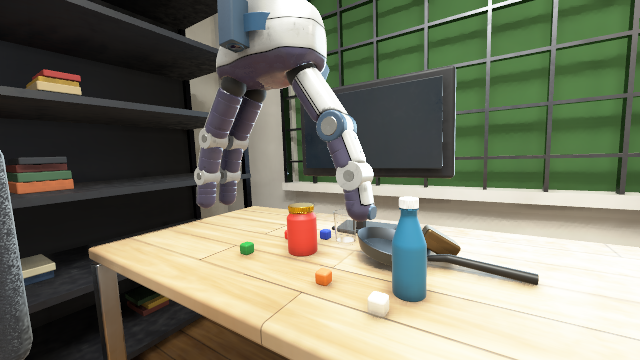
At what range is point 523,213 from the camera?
137.7cm

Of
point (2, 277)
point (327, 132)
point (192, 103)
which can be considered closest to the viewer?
point (327, 132)

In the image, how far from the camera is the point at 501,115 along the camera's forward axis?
1424mm

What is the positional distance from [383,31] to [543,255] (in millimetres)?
1601

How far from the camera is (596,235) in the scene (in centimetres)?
123.7

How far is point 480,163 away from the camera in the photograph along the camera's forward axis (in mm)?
1500

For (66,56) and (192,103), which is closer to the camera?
(66,56)

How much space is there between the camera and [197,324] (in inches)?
61.79

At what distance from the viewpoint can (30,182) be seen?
1115 millimetres

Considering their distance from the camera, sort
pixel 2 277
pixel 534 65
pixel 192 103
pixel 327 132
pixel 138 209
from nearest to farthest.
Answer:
pixel 327 132 < pixel 2 277 < pixel 534 65 < pixel 138 209 < pixel 192 103

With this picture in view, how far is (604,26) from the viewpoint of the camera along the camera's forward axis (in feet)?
3.890

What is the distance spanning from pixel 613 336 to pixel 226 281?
63.5cm

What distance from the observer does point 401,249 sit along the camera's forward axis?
446 millimetres

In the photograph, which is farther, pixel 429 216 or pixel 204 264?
pixel 429 216

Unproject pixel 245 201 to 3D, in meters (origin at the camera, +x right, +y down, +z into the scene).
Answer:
(-0.544, 0.157, 1.886)

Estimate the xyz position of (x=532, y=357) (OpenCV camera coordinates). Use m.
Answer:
(0.267, 0.223, 0.325)

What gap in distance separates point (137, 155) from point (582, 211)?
8.854ft

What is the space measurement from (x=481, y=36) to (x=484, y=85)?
268 mm

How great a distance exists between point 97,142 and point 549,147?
258.3cm

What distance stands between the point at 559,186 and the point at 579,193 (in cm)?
15.8

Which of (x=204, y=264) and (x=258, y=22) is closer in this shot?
(x=258, y=22)

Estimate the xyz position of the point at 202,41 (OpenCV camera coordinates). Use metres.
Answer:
(-1.096, -1.291, 2.407)

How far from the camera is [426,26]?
1449 mm
